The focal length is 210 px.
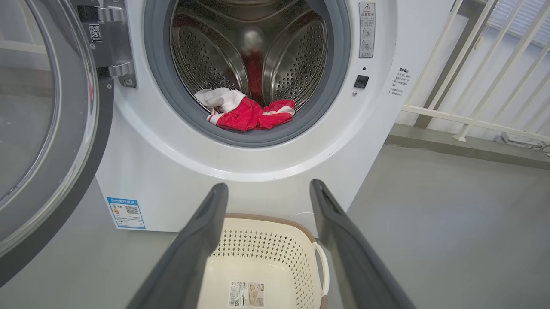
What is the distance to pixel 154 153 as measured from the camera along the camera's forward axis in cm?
40.0

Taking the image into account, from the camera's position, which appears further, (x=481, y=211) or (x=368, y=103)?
(x=481, y=211)

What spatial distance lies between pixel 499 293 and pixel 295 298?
622mm

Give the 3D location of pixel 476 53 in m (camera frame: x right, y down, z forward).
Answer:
(1.161, -0.560, 1.143)

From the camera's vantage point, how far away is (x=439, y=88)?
128.1cm

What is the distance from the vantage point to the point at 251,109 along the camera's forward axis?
452 mm

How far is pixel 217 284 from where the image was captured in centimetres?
46.5

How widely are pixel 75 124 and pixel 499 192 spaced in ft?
5.44

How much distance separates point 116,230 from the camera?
522 mm

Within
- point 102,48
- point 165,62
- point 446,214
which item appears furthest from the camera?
point 446,214

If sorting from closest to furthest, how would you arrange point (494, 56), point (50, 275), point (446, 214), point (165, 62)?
point (165, 62) → point (50, 275) → point (446, 214) → point (494, 56)

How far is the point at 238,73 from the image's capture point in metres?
0.64

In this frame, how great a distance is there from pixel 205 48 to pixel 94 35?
0.34m

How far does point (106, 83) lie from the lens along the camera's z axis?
0.938 ft

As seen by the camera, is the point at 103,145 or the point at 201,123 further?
the point at 201,123

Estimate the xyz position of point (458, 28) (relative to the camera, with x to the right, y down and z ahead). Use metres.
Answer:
(1.022, -0.674, 1.105)

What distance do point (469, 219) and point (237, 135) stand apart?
40.09 inches

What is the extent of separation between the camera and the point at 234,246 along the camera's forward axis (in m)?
0.51

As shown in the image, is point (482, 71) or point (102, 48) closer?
point (102, 48)

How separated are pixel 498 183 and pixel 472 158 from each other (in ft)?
0.94

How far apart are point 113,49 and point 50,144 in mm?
162

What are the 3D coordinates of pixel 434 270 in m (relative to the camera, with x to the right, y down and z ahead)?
(0.473, 0.357, 0.599)

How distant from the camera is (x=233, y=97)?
449mm
